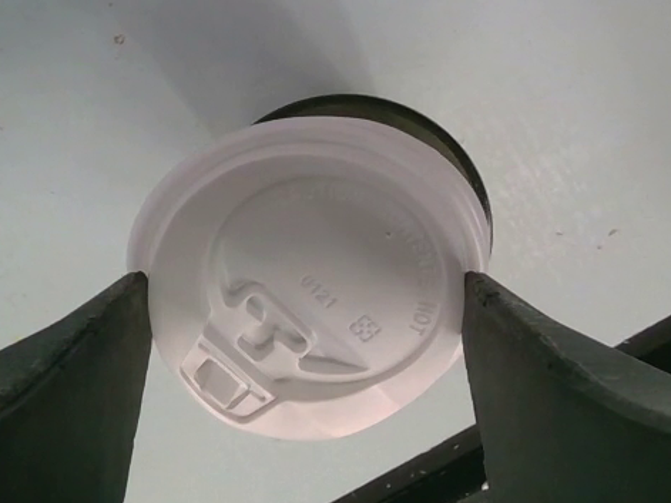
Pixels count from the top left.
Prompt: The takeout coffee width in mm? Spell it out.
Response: ninety-one millimetres

